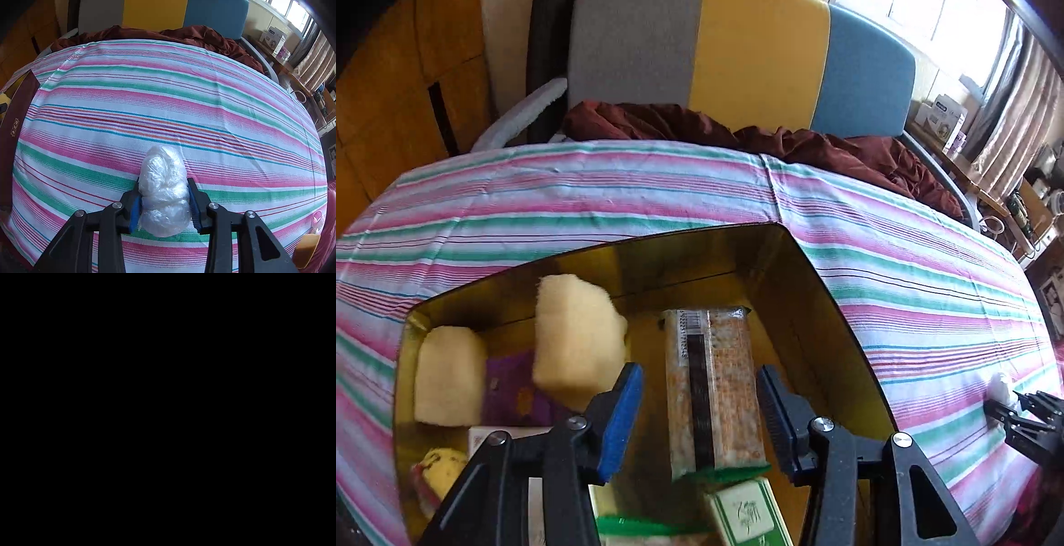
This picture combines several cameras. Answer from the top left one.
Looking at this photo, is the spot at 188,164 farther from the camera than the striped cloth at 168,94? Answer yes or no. No
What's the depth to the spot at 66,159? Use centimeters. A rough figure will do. ~12cm
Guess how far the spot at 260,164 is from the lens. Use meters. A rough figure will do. ~0.15m
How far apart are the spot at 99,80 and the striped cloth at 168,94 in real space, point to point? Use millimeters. ~118mm
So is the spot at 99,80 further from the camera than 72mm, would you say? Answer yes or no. Yes
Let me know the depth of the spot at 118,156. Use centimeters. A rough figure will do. ~13cm
